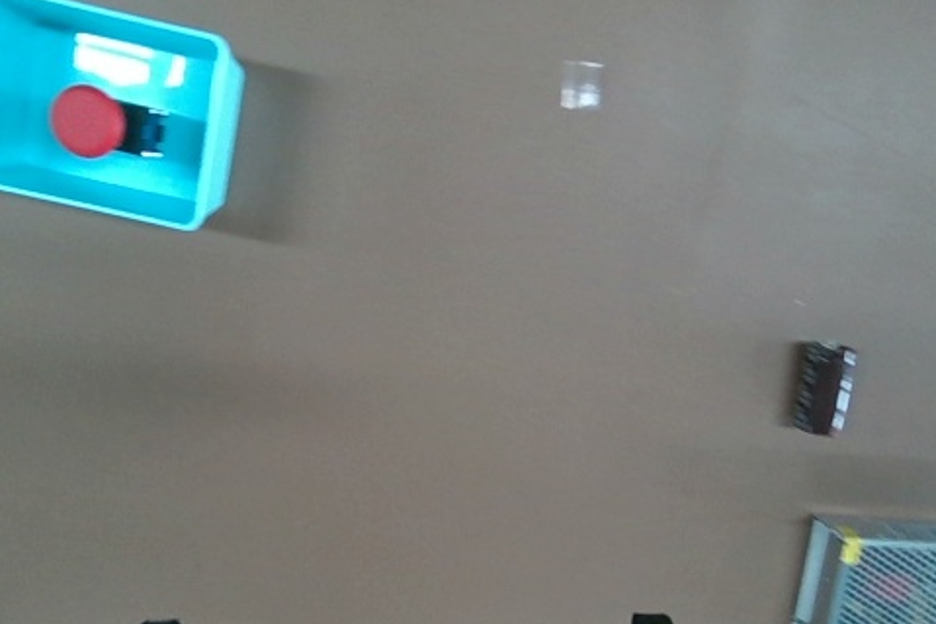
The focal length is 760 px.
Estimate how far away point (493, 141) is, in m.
0.497
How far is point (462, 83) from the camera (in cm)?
48.8
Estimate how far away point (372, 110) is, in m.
0.491
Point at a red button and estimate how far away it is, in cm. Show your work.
Position in the image: (90, 124)
Endpoints: (53, 105), (121, 139)
Apparent span = √((121 - 53)² + (139 - 105)²) = 76 px
Real span ≈ 4.0 cm
Depth = focal length × real span / apparent span = 760 × 4.0 / 76 = 40.0 cm
